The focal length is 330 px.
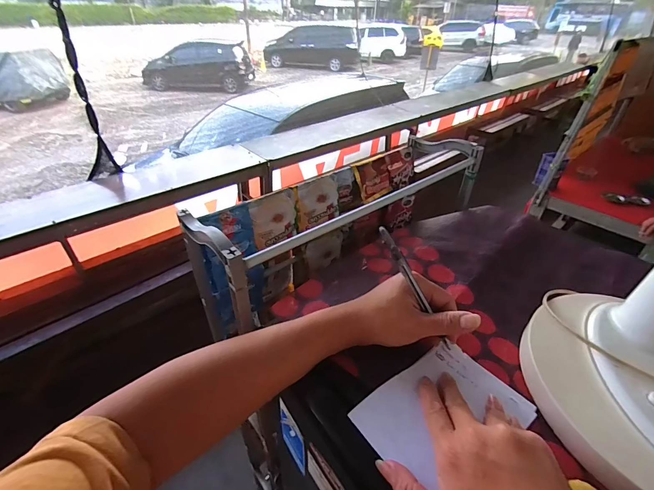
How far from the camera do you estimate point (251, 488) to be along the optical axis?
4.263ft

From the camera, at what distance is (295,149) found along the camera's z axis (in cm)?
234.1

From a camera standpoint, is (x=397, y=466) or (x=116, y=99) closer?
(x=397, y=466)

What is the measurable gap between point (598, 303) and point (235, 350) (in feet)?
1.410

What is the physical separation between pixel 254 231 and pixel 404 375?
30.1 cm

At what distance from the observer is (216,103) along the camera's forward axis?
2.259m

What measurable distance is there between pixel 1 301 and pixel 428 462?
8.347 ft

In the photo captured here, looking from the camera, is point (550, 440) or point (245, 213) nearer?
point (550, 440)

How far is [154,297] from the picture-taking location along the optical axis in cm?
174.6

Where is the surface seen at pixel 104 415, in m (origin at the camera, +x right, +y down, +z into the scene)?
(-0.192, 0.147, 0.282)

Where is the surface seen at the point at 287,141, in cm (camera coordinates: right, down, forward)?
(-29.6, -77.6, 246.2)

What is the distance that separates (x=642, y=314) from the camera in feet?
1.169

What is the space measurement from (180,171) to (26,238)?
3.052 feet

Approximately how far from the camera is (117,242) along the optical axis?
221.8 centimetres

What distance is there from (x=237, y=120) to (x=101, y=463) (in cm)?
246.4

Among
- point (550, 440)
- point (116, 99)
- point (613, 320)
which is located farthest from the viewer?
point (116, 99)

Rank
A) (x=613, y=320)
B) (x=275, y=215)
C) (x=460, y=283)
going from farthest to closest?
(x=275, y=215), (x=460, y=283), (x=613, y=320)

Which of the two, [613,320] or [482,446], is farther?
[613,320]

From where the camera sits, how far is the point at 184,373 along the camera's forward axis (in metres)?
0.306

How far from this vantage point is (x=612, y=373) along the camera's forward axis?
32.0 cm

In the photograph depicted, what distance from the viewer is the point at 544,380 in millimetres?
325

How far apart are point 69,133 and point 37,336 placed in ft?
3.701

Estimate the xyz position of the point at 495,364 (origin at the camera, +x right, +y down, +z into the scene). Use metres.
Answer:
(0.189, 0.134, 0.367)
